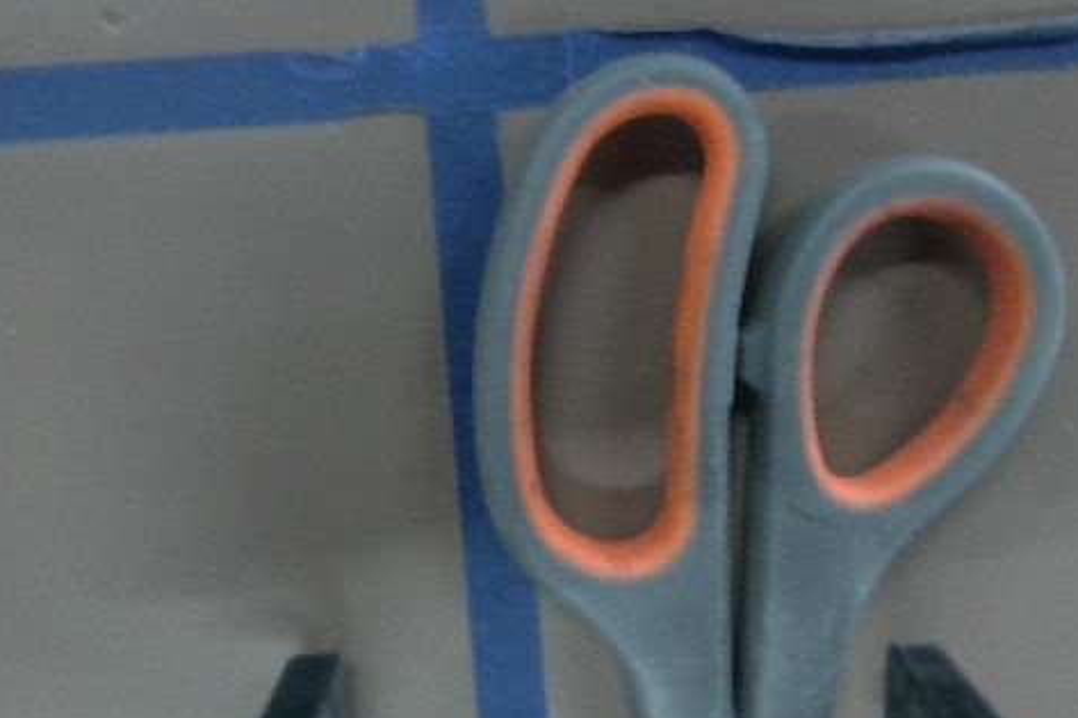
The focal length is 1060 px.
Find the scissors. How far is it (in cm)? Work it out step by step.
Location: (725, 625)
Edges: (480, 325), (899, 548)
Apparent size = √((899 − 480)² + (548 − 325)²) = 475 px
Real size ≈ 6.2 cm
Distance from the camera = focal length × real size ÷ apparent size = 1060 × 6.2 ÷ 475 = 13.8 cm
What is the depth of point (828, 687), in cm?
14.1
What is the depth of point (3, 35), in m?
0.140
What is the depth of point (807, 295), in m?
0.139
